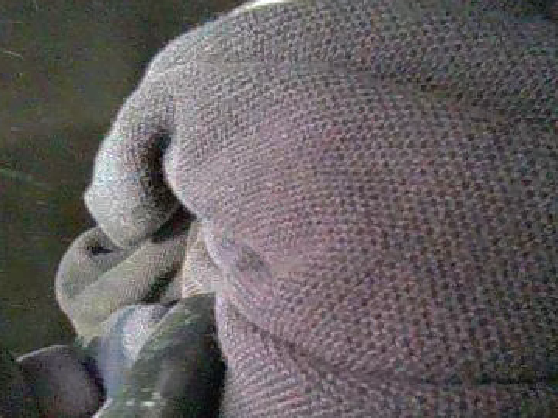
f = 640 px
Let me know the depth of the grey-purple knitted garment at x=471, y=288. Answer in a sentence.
The estimated depth of the grey-purple knitted garment at x=471, y=288 from the camera is 54 mm.

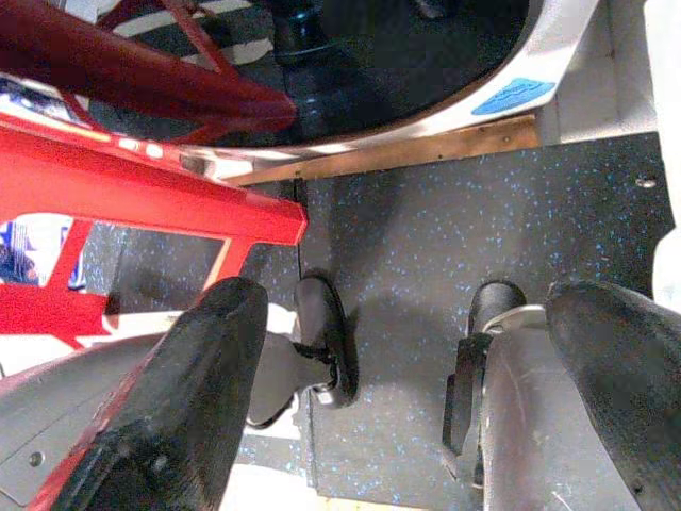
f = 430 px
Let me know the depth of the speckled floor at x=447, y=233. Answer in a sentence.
The estimated depth of the speckled floor at x=447, y=233 from the camera is 590 mm.

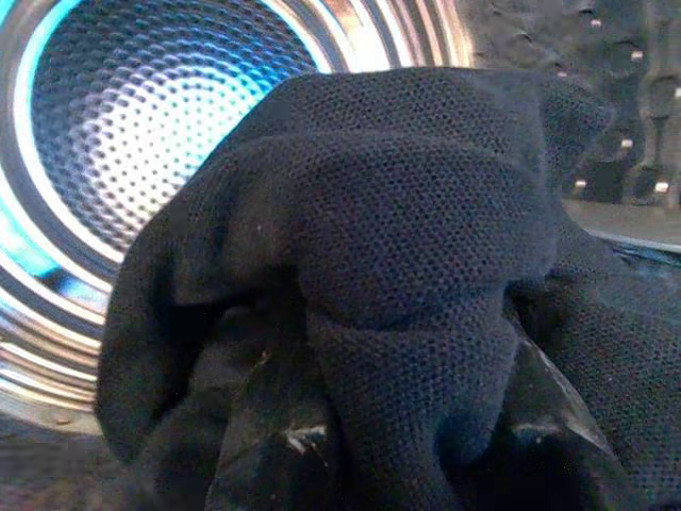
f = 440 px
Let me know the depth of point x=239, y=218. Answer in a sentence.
The estimated depth of point x=239, y=218 from the camera is 70 mm.

